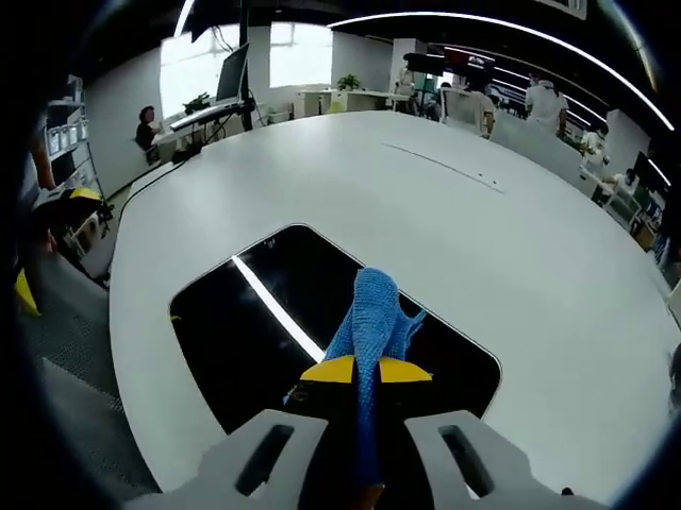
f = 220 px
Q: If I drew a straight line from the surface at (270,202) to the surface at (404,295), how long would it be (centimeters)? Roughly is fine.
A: ~20 cm
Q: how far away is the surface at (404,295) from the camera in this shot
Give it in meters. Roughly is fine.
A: ~0.16 m
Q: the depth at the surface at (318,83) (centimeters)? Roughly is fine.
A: ~393 cm
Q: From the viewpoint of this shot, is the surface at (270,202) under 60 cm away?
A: yes
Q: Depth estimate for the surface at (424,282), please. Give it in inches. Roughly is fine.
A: ~7 in
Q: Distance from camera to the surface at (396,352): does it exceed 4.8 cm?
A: yes
